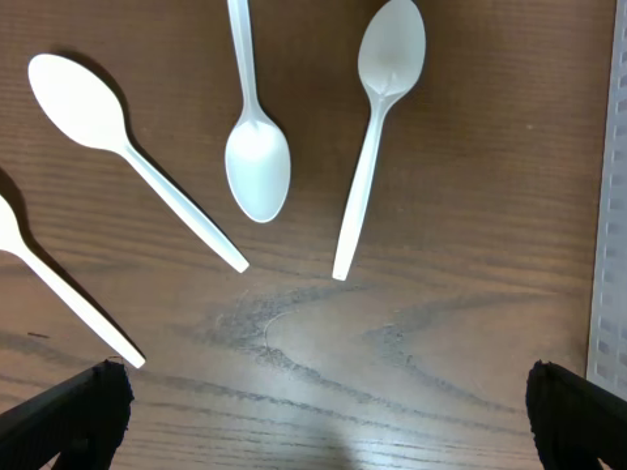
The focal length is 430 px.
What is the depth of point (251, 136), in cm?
24.5
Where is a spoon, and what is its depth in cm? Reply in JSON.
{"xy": [77, 99], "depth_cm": 24.6}
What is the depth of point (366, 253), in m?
0.255
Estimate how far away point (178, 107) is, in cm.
25.3
